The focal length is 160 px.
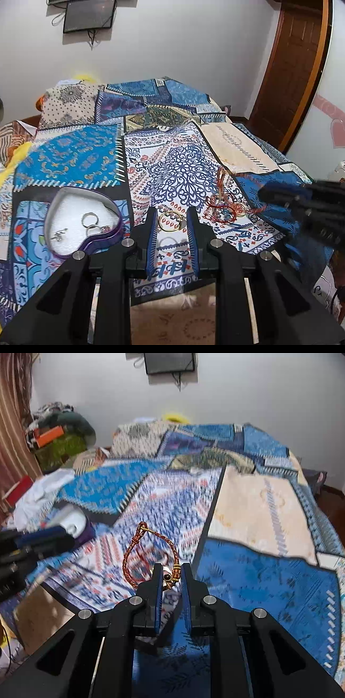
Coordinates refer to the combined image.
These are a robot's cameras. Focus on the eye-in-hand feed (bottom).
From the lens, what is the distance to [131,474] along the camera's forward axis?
0.38 m

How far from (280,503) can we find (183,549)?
0.690 ft

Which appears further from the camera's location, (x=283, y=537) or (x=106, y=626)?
(x=283, y=537)

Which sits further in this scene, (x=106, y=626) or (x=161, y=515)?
(x=161, y=515)

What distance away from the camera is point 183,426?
0.67 meters

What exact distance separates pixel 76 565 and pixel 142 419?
0.77m

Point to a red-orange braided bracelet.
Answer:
(131, 562)

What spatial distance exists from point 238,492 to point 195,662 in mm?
253

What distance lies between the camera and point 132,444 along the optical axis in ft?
1.91

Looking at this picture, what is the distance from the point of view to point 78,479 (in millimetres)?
360

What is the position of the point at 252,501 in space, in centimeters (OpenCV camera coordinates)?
(13.7, -4.1, 25.5)

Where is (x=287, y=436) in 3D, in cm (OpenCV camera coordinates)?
(106.2, -82.2, 106.4)

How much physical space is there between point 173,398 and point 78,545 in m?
1.44

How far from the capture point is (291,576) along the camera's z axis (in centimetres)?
14.2

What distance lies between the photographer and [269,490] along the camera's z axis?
0.927 feet

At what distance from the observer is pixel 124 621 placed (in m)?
0.06

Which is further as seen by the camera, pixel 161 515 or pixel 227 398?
pixel 227 398

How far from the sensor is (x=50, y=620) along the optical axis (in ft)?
0.36

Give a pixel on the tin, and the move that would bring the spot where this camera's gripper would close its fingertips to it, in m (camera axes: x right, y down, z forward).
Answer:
(78, 522), offset (-0.156, -0.043, 0.118)
